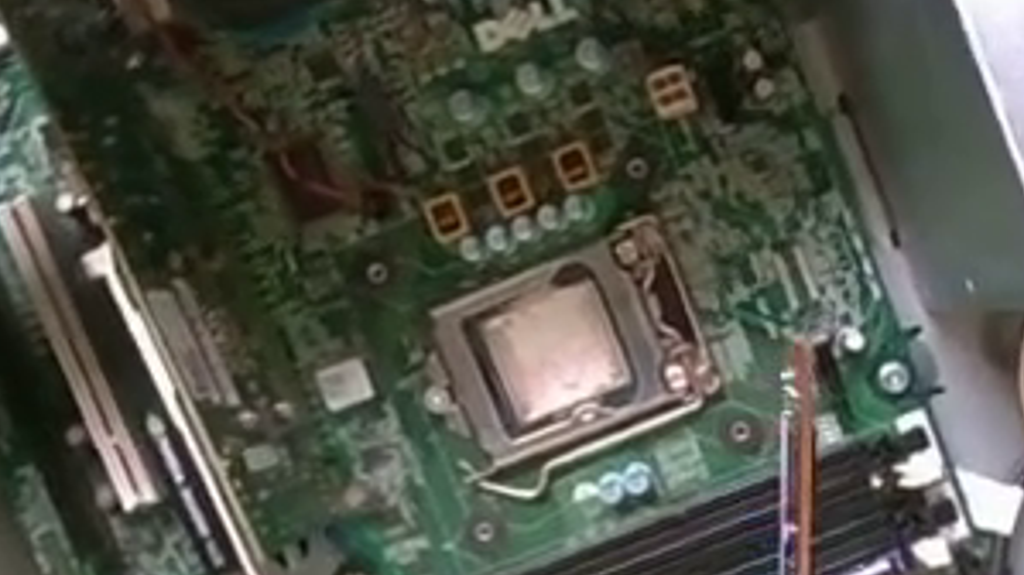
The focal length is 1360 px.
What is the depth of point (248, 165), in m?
0.361
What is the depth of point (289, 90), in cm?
35.8
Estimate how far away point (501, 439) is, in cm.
36.3
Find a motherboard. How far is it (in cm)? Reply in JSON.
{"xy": [368, 326], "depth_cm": 36.6}
